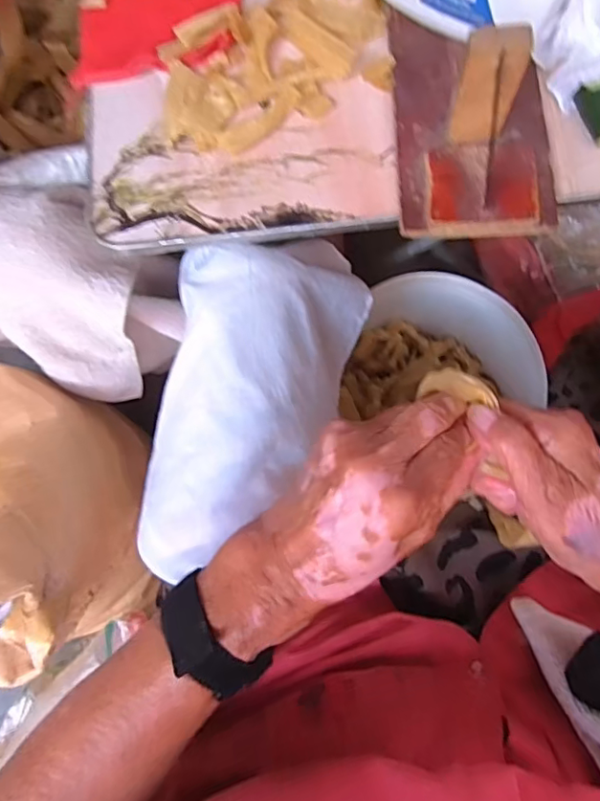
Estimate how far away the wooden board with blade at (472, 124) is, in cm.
40.1
